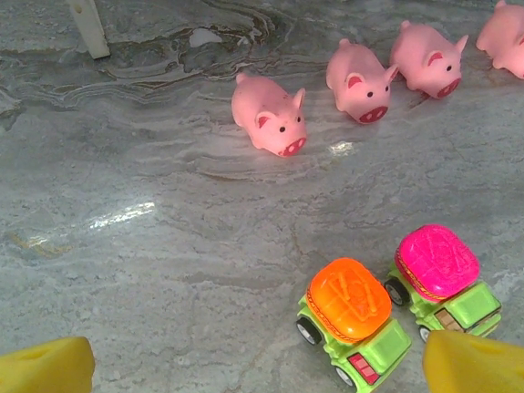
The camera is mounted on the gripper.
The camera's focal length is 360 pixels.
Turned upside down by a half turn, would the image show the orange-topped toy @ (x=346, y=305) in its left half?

yes

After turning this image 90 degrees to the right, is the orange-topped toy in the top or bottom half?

bottom

